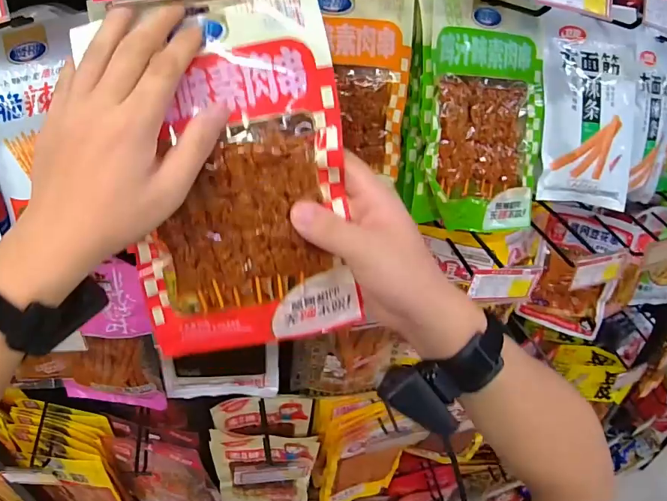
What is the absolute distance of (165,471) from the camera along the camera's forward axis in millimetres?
654

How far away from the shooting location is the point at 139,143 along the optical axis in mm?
223

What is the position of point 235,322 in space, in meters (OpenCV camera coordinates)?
(-0.074, 0.056, 0.348)

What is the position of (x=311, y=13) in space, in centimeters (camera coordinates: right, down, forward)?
(-0.8, -15.0, 26.8)

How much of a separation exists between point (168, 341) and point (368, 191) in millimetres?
190

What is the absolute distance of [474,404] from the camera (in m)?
0.33

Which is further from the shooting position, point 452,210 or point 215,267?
point 452,210

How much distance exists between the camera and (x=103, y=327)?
20.58 inches

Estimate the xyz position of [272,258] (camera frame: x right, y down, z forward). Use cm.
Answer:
(-4.3, 0.5, 32.2)

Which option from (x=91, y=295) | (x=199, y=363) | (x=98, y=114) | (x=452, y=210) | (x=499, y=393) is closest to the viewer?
(x=98, y=114)

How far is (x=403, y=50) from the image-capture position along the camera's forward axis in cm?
44.1

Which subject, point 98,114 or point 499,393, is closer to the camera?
point 98,114

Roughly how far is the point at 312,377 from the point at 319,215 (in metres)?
0.38

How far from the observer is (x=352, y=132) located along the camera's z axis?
496 millimetres

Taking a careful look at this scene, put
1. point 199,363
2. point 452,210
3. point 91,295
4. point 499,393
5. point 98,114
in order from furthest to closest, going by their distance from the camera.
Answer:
1. point 199,363
2. point 452,210
3. point 499,393
4. point 91,295
5. point 98,114

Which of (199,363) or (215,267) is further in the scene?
(199,363)

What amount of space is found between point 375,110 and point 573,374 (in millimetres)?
672

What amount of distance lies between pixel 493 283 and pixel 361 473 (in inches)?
20.63

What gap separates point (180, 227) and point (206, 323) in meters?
0.08

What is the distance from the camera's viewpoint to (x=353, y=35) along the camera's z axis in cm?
44.3

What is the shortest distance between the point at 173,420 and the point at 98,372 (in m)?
0.25

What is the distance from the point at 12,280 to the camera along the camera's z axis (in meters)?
0.21

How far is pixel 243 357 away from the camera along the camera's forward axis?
0.66 m
